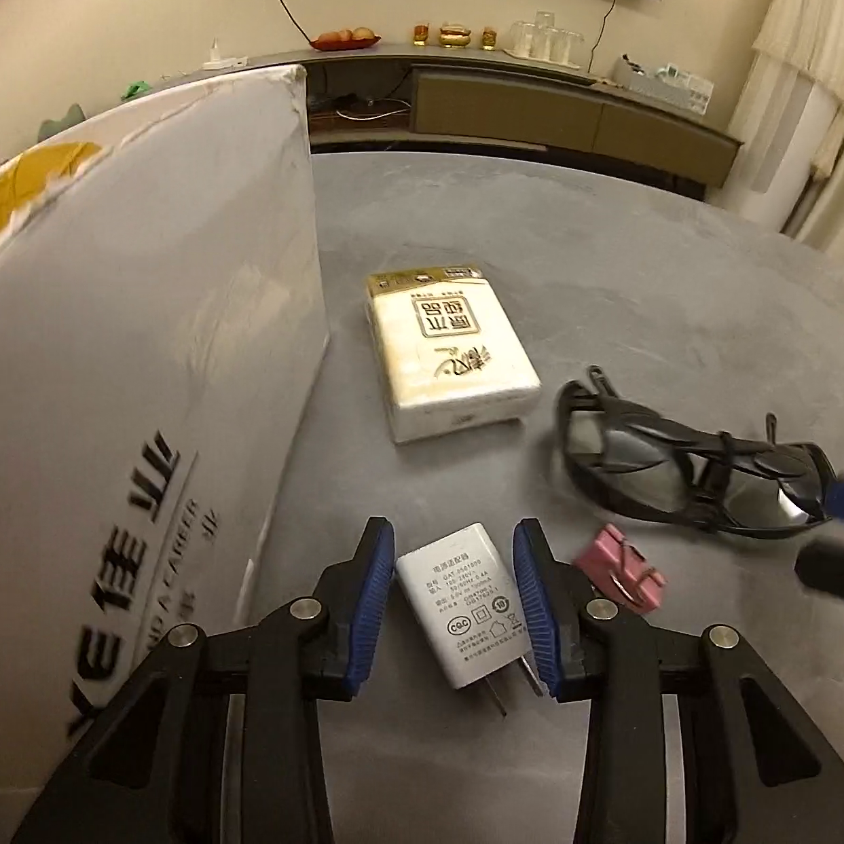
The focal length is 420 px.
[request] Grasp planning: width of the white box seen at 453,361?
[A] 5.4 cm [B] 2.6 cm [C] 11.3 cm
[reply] [A]
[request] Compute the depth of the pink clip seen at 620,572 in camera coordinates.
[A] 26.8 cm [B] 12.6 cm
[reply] [B]
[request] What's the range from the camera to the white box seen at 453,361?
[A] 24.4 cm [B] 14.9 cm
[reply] [B]
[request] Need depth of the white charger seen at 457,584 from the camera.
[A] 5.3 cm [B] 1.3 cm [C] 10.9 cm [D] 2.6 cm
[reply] [C]
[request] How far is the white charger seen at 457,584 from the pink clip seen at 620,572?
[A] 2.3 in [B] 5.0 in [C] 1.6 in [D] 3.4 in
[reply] [A]
